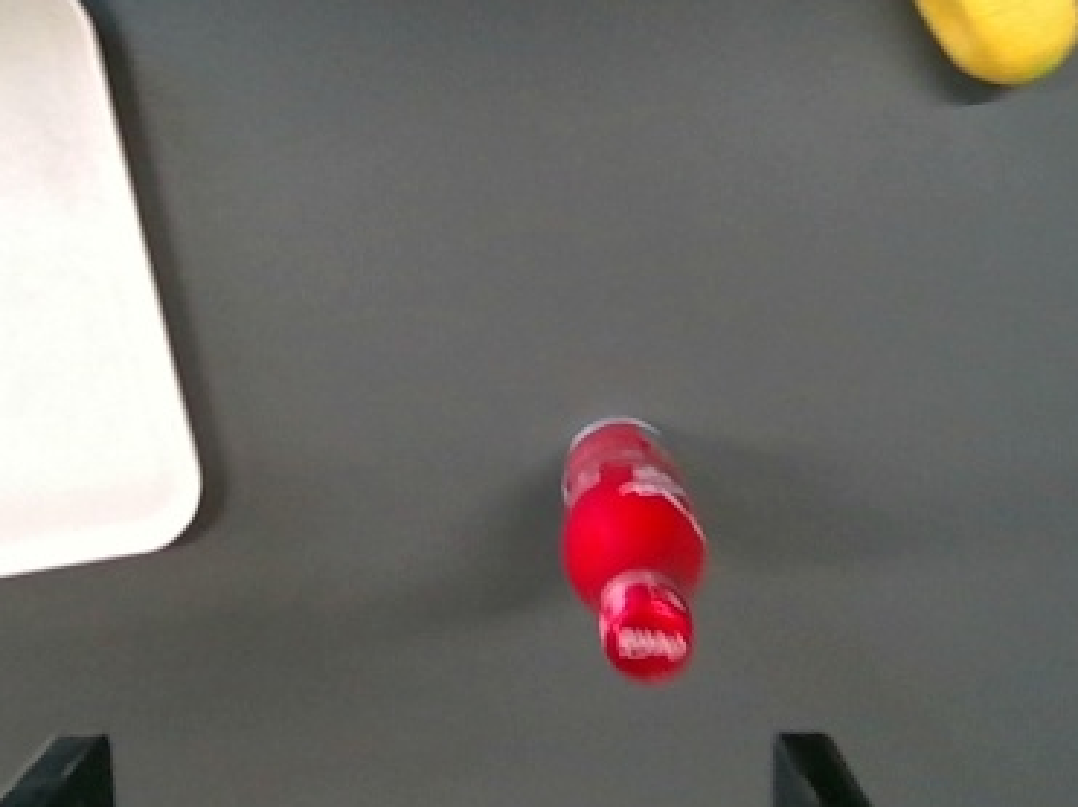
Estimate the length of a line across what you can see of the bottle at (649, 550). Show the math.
Real size ~ 4.9 cm
Endpoints: (562, 550), (704, 550)
Size in the image = 704 - 562 = 142 px
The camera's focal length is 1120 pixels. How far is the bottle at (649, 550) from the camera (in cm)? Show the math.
Distance from the camera = focal length * real size / size in the image = 1120 * 4.9 / 142 = 38.6 cm
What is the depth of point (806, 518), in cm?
51.1
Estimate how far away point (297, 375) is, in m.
0.51
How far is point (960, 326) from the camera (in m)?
0.49
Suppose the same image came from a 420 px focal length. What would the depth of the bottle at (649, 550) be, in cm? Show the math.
Distance from the camera = focal length * real size / size in the image = 420 * 4.9 / 142 = 14.5 cm
